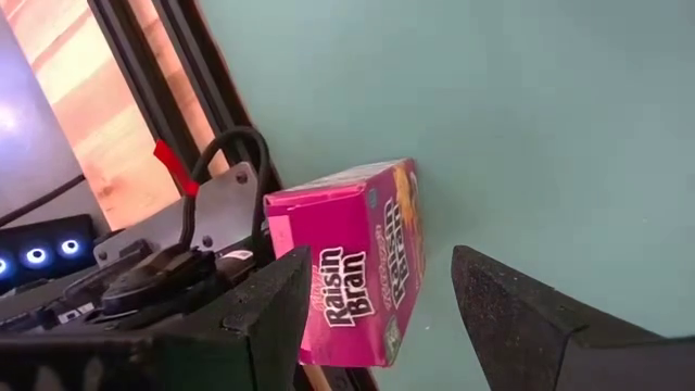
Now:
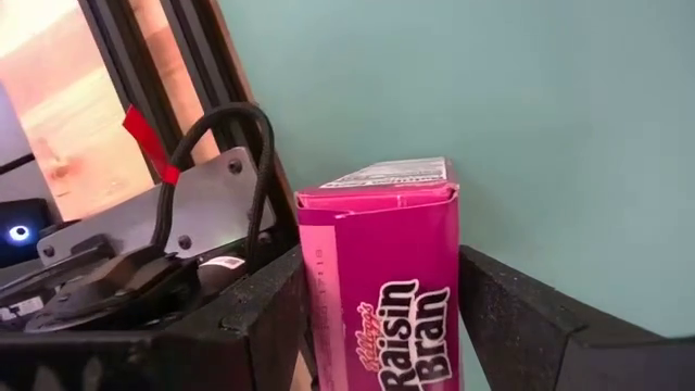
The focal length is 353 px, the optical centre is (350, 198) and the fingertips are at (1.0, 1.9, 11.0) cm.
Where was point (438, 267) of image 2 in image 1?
[357, 238]
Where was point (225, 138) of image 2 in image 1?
[232, 154]
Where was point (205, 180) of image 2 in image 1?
[219, 190]
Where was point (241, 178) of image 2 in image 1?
[247, 187]
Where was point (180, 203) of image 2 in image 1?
[201, 210]
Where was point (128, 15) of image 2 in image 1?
[151, 61]
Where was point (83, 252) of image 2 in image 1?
[129, 254]
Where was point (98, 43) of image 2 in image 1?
[129, 86]
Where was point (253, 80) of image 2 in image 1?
[251, 106]
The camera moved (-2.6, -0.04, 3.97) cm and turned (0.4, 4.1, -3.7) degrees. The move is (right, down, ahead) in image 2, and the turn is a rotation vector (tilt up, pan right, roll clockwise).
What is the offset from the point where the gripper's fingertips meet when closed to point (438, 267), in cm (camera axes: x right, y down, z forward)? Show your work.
In image 1: (357, 238)
Lens distortion: small
Without the rotation = (357, 238) rotated by (-0.4, -4.1, 3.7) degrees = (329, 240)
Parallax in x = 329 − 438 = -109 px
Pixels from centre = 329 − 350 = -21 px
Depth = (focal length × move right − pixels from centre × move ahead) / parallax = (353 × (-2.6) − (-21) × 3.97) / (-109) = (-917.8 − (-83.37)) / (-109) = -834.43 / (-109) = 7.7 cm
Right of the camera = (x − centre x) × depth / focal length = (438 − 350) × 7.7 / 353 = 1.9 cm
Down from the camera = (y − centre y) × depth / focal length = (267 − 198) × 7.7 / 353 = 1.5 cm
From the fingertips = (right, down, depth) − fingertips = (1.9, 1.5, 7.7) − (1.0, 1.9, 11.0) = (0.9, -0.4, -3.3) cm
Between the fingers? maybe
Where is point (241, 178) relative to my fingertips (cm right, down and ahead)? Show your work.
In image 1: (247, 187)
Lens distortion: small
Without the rotation = (247, 187) rotated by (-0.4, -4.1, 3.7) degrees = (220, 182)
Parallax in x = 220 − 241 = -21 px
Pixels from centre = 220 − 350 = -130 px
Depth = (focal length × move right − pixels from centre × move ahead) / parallax = (353 × (-2.6) − (-130) × 3.97) / (-21) = (-917.8 − (-516.1)) / (-21) = -401.7 / (-21) = 19.1 cm
Right of the camera = (x − centre x) × depth / focal length = (241 − 350) × 19.1 / 353 = -5.9 cm
Down from the camera = (y − centre y) × depth / focal length = (178 − 198) × 19.1 / 353 = -1.1 cm
From the fingertips = (right, down, depth) − fingertips = (-5.9, -1.1, 19.1) − (1.0, 1.9, 11.0) = (-6.9, -3.0, 8.1) cm
Between the fingers? no
